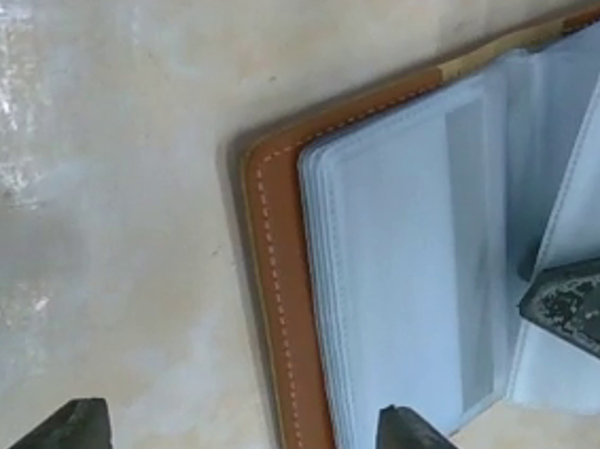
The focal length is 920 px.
Input: Which lies at the greater depth: pixel (x=153, y=435) or pixel (x=509, y=185)? Use a full sentence.
Output: Comparing pixel (x=153, y=435) with pixel (x=509, y=185), the object at greater depth is pixel (x=509, y=185).
Input: What is the depth value of pixel (x=444, y=291)? Use a full sentence.
Output: The distance from the camera to pixel (x=444, y=291) is 22.9 cm.
Input: Is it more than 20 cm from the camera to pixel (x=64, y=433)? (Y/N)
Output: N
Input: Are the camera and pixel (x=289, y=172) separated by more than 10 cm? (Y/N)
Output: Y
Input: Find the depth of pixel (x=77, y=142). Use a full sentence.
Output: Pixel (x=77, y=142) is at a depth of 16.6 cm.
Input: Tell me how far it is between pixel (x=77, y=142) and pixel (x=444, y=291). Use a full sentence.
Output: As the crow flies, pixel (x=77, y=142) to pixel (x=444, y=291) is 10.3 cm.
Input: How far is pixel (x=590, y=382) from me, looking through this camera? Use a full sentence.
Output: The camera is separated from pixel (x=590, y=382) by 26.1 cm.
